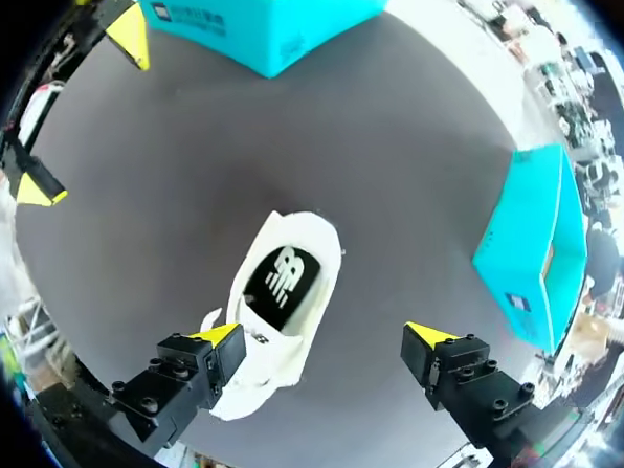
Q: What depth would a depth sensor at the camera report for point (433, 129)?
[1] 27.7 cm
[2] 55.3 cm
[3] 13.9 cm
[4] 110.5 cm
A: [1] 27.7 cm
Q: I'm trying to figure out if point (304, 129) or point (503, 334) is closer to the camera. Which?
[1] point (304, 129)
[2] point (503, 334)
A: [1] point (304, 129)
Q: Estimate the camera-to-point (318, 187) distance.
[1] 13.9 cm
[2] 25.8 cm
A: [2] 25.8 cm
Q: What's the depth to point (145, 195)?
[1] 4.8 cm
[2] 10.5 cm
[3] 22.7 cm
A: [3] 22.7 cm
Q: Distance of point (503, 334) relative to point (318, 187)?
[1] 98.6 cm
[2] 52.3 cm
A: [2] 52.3 cm
